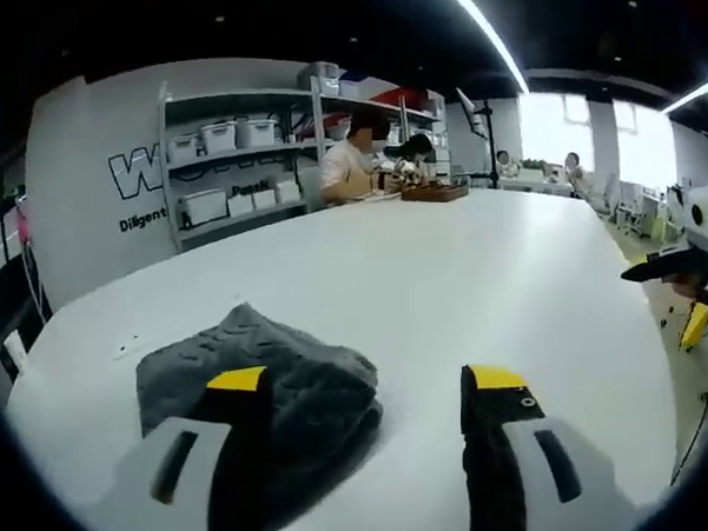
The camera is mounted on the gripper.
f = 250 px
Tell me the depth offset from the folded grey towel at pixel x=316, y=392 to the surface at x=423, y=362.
3.3 inches.
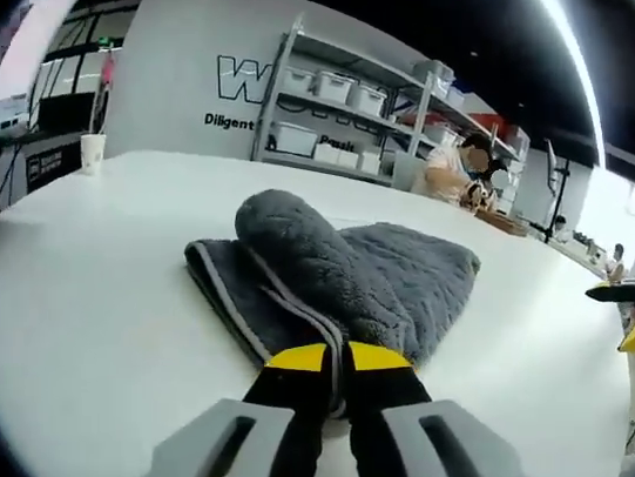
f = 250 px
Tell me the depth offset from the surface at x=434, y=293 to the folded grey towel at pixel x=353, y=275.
-2.2 inches.
